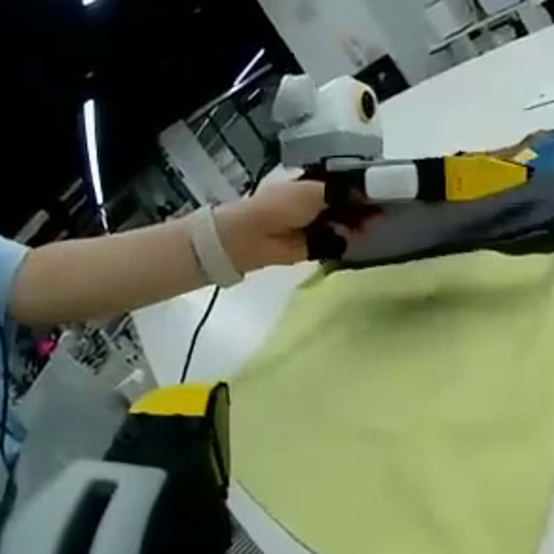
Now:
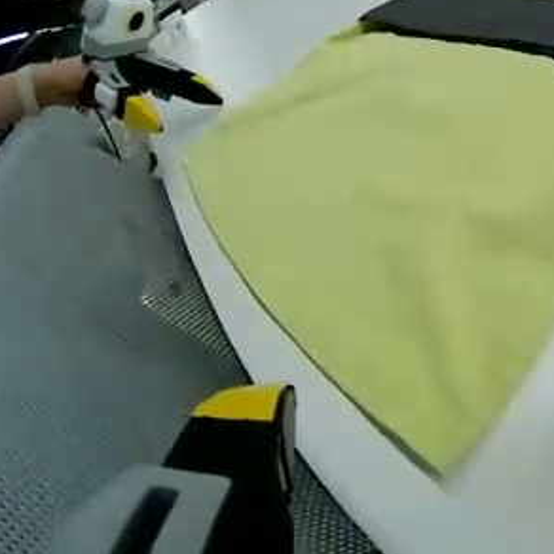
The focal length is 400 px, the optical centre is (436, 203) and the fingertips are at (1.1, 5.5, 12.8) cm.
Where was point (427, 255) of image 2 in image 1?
[425, 471]
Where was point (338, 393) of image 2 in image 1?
out of view
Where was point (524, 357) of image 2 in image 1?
[529, 531]
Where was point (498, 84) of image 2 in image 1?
[448, 290]
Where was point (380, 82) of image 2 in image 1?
[350, 319]
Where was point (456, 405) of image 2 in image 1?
out of view
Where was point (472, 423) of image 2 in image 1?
out of view
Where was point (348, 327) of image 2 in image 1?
[377, 549]
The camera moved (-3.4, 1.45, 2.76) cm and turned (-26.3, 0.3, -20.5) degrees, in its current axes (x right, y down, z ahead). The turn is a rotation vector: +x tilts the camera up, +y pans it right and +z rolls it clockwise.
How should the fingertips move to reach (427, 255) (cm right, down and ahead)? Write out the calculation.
Same point in image 1: (425, 471)
Lens distortion: too large to triangulate
Depth ≈ 18.3 cm
Right of the camera = (x - centre x) * depth / focal length = (427 - 436) * 18.3 / 400 = -0.4 cm
Down from the camera = (y - centre y) * depth / focal length = (255 - 203) * 18.3 / 400 = 2.4 cm
From the fingertips = (right, down, depth) - fingertips = (-0.4, 2.4, 18.3) - (1.1, 5.5, 12.8) = (-1.5, -3.1, 5.5) cm
Would closing now pinch that exact spot? no
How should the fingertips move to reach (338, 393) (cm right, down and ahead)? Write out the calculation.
Same point in image 1: out of view, so can't triangulate
Depth ≈ 14.8 cm
Right of the camera ≈ -4.0 cm
Down from the camera ≈ 7.8 cm
From the fingertips = (right, down, depth) - fingertips = (-4.0, 7.8, 14.8) - (1.1, 5.5, 12.8) = (-5.1, 2.3, 2.0) cm
Would closing now pinch that exact spot? no
